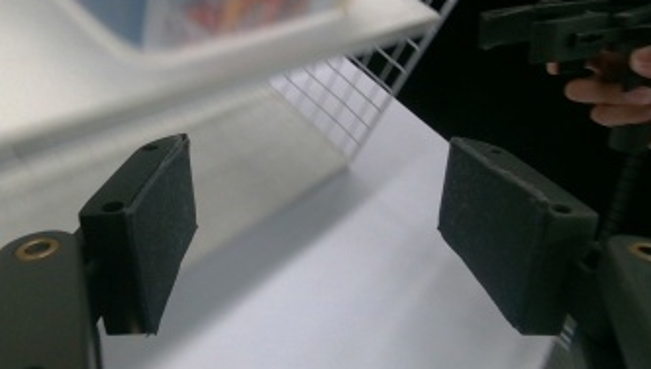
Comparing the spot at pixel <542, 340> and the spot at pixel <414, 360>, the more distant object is the spot at pixel <542, 340>.
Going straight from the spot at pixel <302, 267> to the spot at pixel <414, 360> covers 12.6cm.
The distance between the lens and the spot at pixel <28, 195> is 31.5cm.
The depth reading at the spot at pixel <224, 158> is 42.6cm.
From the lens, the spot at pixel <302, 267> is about 39.7cm away.
